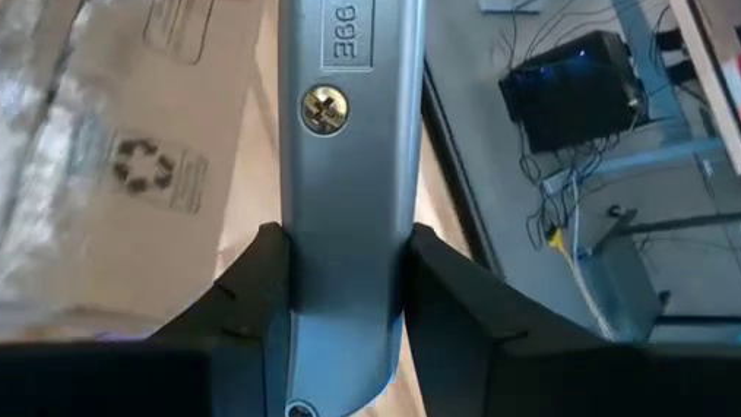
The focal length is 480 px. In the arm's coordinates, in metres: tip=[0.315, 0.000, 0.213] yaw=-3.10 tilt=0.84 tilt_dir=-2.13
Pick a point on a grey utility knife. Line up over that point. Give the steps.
Grey utility knife: at (341, 78)
Going straight down, the gripper lands at: (193, 275)
Gap right in the picture ≈ -0.017 m (measured in the arm's xy plane; from this camera angle, the point appears right of the landing spot)
Gap up in the picture ≈ 0.029 m
Picture right, in the arm's axes = (cos(yaw), sin(yaw)) = (cos(-3.10), sin(-3.10)) = (-0.999, -0.042)
Picture up, in the arm's axes = (-sin(yaw), cos(yaw)) = (0.042, -0.999)
Move = gap right * picture right + gap up * picture up = -0.017 * (-0.999, -0.042) + 0.029 * (0.042, -0.999) = (0.018, -0.028) m
Target = tip + move = (0.315, 0.000) + (0.018, -0.028) = (0.333, -0.028) m
Length of the move = sqrt(0.018^2 + (-0.028)^2) = 0.033 m
Already lined up (within 0.02 m)? 0.033 >= 0.02, so no
